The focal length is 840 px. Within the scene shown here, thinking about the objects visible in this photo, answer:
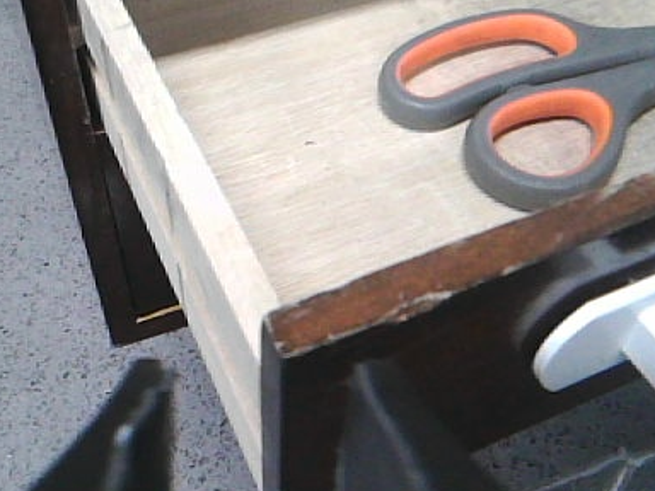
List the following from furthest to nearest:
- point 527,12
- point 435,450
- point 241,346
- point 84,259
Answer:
point 84,259, point 527,12, point 241,346, point 435,450

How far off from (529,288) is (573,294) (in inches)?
0.55

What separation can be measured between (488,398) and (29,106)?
35.8 cm

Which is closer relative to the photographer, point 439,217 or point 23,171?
point 439,217

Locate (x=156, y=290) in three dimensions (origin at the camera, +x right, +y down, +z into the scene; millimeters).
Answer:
(-70, 18, 340)

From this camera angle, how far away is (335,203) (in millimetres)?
253

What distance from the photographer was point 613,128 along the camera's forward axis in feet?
0.858

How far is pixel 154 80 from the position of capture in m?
0.201

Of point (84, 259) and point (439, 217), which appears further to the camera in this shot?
point (84, 259)

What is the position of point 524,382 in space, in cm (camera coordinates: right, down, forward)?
(4.1, 2.9, 18.5)

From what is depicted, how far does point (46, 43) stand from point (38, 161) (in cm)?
20.4

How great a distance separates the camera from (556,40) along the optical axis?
0.289 metres

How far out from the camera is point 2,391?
1.117 feet

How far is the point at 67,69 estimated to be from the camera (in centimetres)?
24.8

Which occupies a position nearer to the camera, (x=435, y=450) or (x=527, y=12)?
(x=435, y=450)

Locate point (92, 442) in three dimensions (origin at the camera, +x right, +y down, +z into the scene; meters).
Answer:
(-0.024, 0.020, 0.088)

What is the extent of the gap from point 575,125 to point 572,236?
13.3 centimetres

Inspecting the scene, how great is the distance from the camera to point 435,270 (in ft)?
0.478

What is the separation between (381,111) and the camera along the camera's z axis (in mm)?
277

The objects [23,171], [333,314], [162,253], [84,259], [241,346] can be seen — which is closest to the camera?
[333,314]

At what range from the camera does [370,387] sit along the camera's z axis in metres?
0.104

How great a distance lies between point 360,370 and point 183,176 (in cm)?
8.6

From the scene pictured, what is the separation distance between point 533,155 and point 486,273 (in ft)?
0.427
